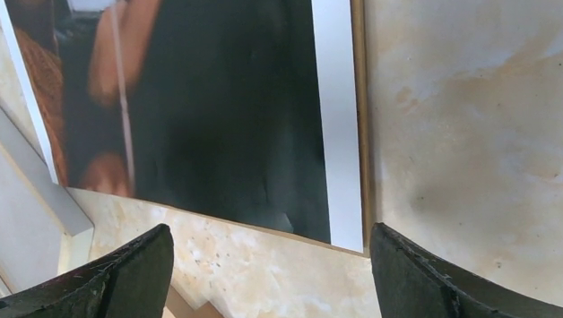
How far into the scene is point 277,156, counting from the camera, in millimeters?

183 millimeters

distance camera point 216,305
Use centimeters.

26.0 centimeters

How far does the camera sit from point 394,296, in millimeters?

115 millimeters

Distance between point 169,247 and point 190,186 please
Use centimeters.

9.2 centimeters

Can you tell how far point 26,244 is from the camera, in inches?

18.5 inches

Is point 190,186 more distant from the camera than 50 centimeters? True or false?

false

